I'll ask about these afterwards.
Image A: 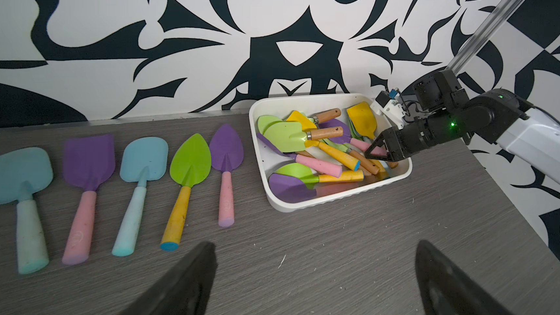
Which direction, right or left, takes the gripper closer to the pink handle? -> left
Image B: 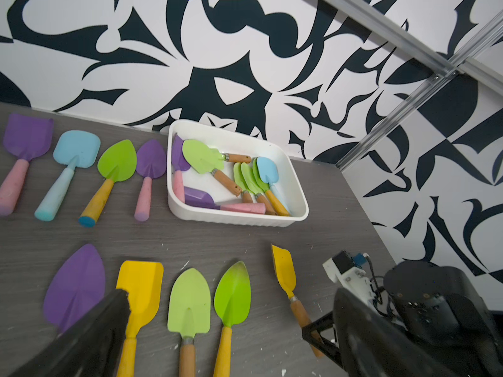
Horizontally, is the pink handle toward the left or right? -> left
